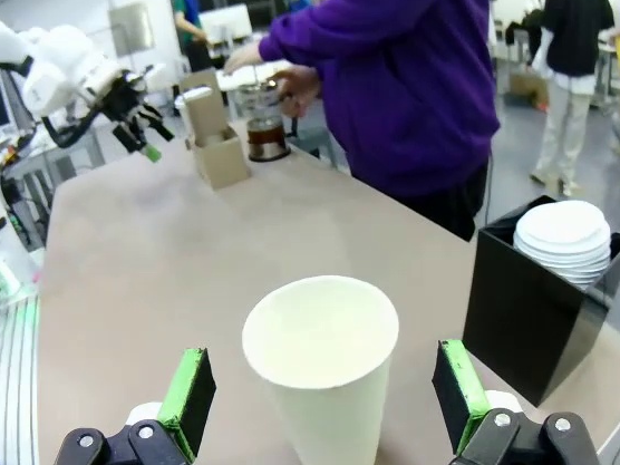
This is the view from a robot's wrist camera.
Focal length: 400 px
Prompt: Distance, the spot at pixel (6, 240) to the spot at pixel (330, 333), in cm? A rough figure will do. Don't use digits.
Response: Ninety centimetres.

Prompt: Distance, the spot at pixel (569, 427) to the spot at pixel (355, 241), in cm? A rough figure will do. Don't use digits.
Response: Fifty-one centimetres.

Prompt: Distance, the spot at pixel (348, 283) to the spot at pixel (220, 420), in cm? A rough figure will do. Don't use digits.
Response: Twenty-one centimetres.

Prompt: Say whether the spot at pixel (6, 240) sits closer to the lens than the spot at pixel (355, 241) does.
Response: No.

